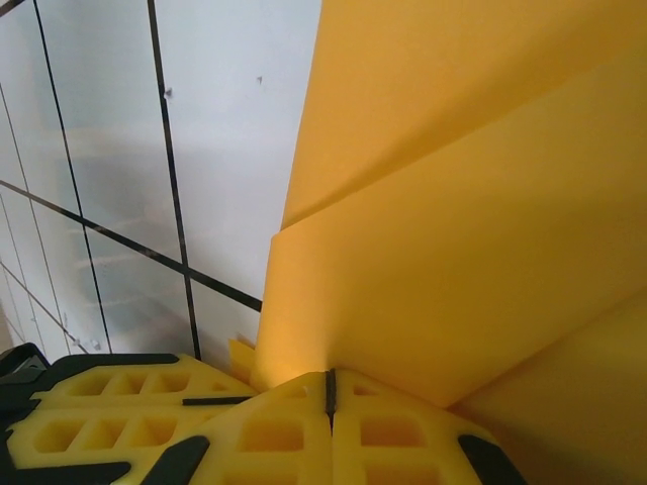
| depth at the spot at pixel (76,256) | 22.3 centimetres |
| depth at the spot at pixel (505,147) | 5.4 centimetres |
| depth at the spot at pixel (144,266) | 15.9 centimetres |
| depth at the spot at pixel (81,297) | 23.6 centimetres |
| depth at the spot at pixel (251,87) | 9.0 centimetres |
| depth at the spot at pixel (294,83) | 8.1 centimetres |
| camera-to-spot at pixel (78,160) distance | 18.0 centimetres |
